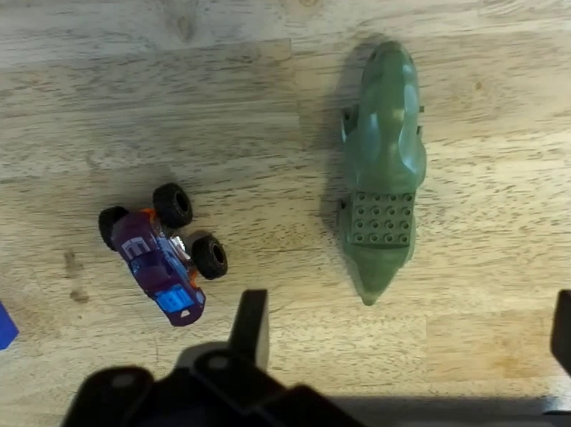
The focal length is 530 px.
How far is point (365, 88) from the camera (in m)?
0.26
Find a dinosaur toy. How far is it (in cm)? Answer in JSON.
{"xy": [386, 146], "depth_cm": 25.4}
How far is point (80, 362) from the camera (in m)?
0.41
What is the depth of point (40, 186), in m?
0.33
